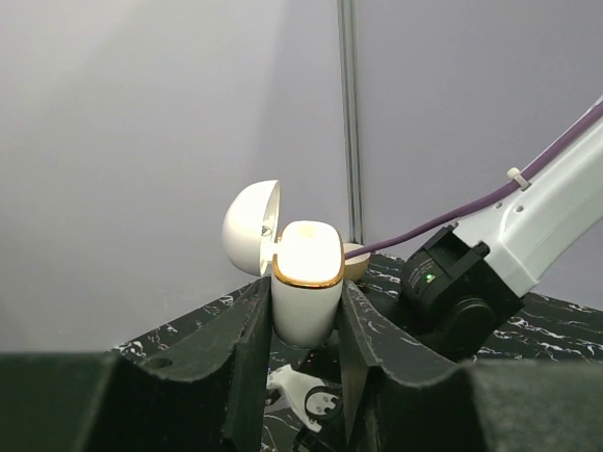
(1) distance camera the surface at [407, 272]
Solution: 32.5 centimetres from the camera.
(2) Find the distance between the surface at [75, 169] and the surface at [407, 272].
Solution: Looks like 54.4 centimetres.
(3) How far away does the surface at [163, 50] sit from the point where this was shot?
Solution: 68.9 centimetres or so.
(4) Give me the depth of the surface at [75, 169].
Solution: Close to 63.0 centimetres.
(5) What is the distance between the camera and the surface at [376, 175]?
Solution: About 103.3 centimetres.
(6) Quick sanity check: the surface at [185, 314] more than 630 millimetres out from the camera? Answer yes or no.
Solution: Yes
